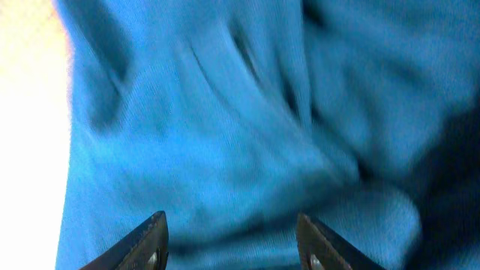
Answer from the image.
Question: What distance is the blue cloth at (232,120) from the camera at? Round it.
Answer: 14 cm

